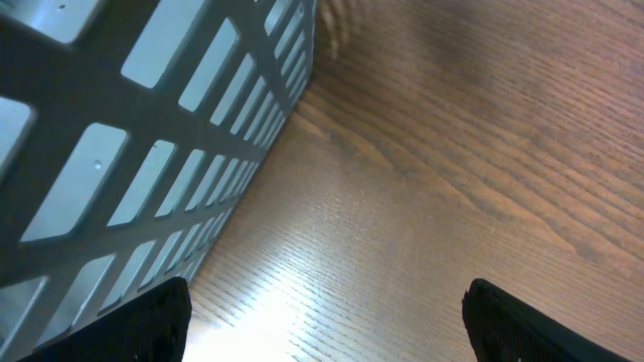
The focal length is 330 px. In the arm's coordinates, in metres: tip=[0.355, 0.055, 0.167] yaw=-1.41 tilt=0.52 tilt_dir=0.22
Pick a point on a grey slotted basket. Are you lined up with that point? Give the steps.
Grey slotted basket: pixel (133, 147)
Where the gripper would land: (328, 236)
Offset right in the picture: about -0.043 m
Offset up in the picture: about 0.039 m
Picture right, in the arm's axes = (cos(yaw), sin(yaw)) = (cos(-1.41), sin(-1.41)) = (0.160, -0.987)
Picture up, in the arm's axes = (-sin(yaw), cos(yaw)) = (0.987, 0.160)
Move = offset right * picture right + offset up * picture up = -0.043 * (0.160, -0.987) + 0.039 * (0.987, 0.160) = (0.032, 0.049) m
New position = tip + move = (0.355, 0.055) + (0.032, 0.049) = (0.387, 0.104) m
Length of the move = sqrt(0.032^2 + 0.049^2) = 0.059 m
Lined up (within 0.02 m)? 0.059 >= 0.02, so no
